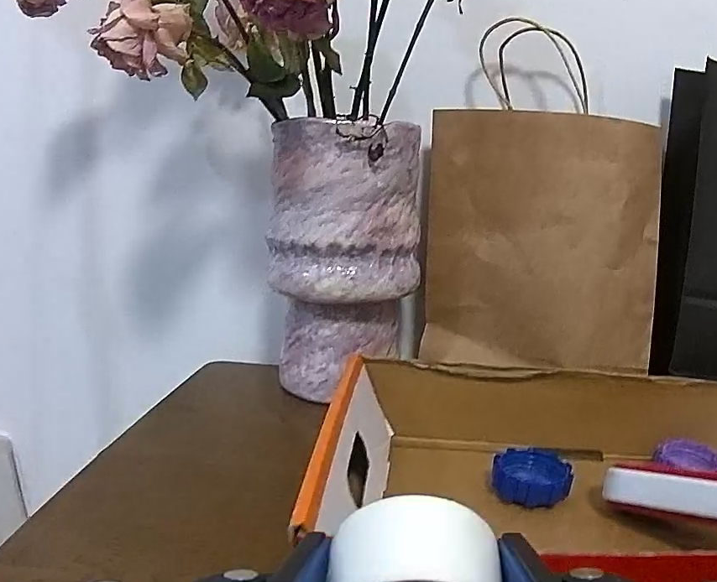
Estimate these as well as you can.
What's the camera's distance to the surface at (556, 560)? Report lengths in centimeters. Around 21.5 centimeters.
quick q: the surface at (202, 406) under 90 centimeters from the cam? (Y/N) Y.
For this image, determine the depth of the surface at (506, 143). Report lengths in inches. Around 20.8 inches.
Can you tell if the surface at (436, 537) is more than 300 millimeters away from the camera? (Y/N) N.
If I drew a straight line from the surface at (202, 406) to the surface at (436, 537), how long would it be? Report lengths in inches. Around 17.0 inches.
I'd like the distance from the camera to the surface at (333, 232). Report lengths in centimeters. Around 48.9 centimeters.
